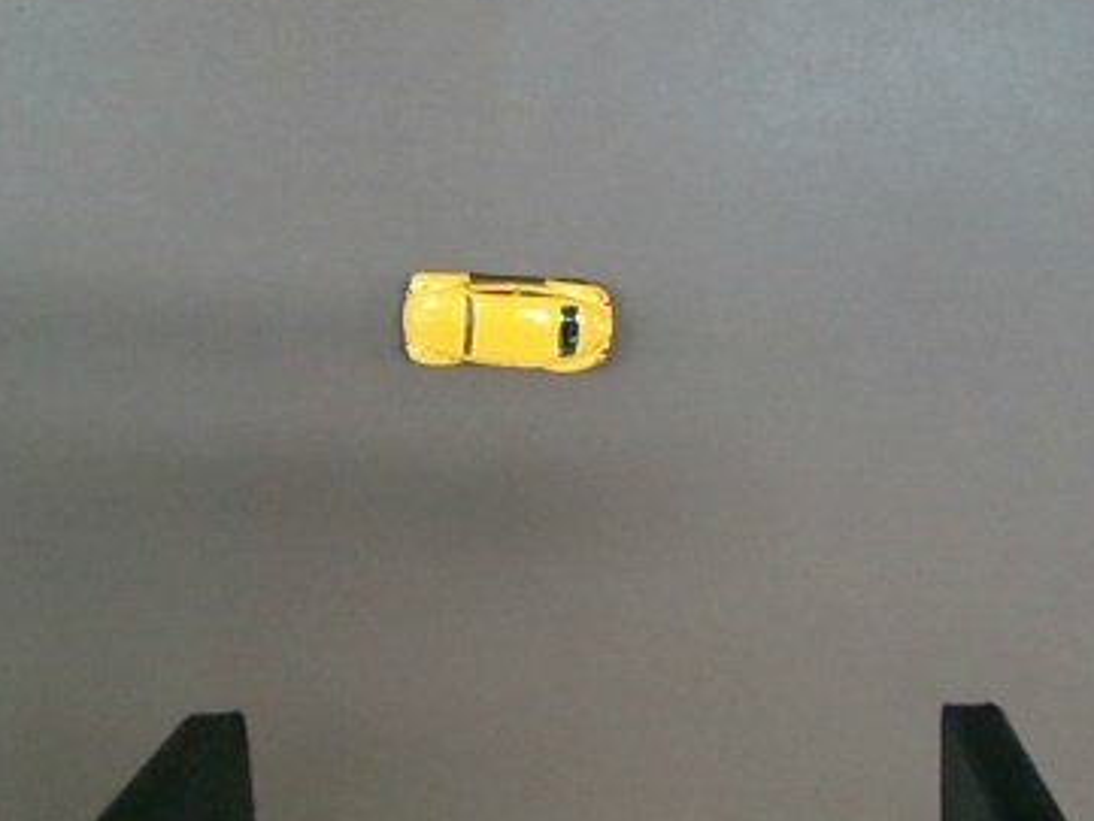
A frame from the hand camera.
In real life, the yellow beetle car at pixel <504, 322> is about 4.1 inches long.
